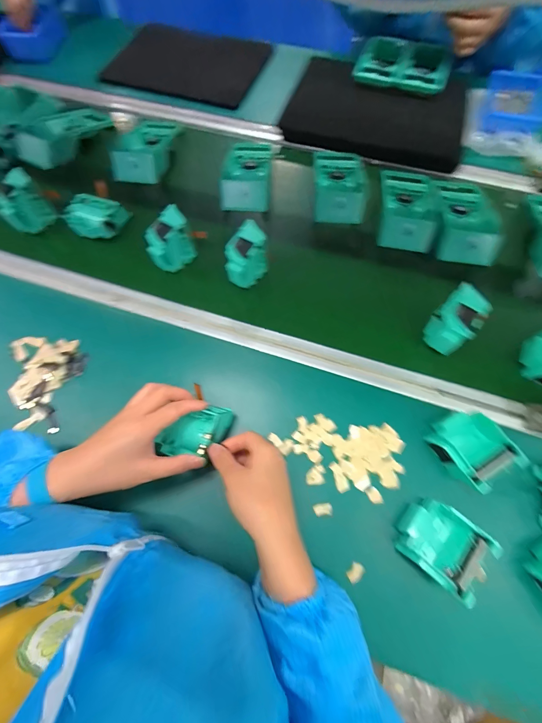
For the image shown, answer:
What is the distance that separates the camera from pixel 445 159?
605 millimetres

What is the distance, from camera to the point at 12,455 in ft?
1.140

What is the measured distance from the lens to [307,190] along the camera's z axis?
57.1 cm

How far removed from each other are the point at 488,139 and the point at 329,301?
46.6 cm

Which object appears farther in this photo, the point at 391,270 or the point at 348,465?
the point at 391,270

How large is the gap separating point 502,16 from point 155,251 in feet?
2.624

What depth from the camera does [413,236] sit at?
1.629 ft

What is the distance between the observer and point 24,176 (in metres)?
0.501

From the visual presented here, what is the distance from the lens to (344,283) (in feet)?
1.701

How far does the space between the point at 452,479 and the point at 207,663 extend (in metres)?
0.330

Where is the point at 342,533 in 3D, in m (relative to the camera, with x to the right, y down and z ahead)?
(0.086, 0.208, 0.376)

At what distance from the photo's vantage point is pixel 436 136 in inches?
24.99

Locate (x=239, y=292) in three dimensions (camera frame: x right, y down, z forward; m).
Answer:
(-0.051, -0.111, 0.499)

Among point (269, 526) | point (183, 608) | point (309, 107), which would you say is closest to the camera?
point (183, 608)

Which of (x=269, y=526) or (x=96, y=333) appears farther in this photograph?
(x=96, y=333)

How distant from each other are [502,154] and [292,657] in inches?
33.38

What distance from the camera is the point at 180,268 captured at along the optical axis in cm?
51.2

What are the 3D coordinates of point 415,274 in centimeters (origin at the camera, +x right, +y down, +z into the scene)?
(23.9, -14.5, 51.6)

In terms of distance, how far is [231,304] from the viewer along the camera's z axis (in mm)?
494

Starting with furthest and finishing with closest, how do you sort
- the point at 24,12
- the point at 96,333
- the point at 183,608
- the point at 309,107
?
the point at 24,12 > the point at 309,107 > the point at 96,333 > the point at 183,608

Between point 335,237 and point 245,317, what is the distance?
0.706 feet

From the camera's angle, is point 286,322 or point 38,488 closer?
point 38,488

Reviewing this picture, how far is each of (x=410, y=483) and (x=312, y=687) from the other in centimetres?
22.9
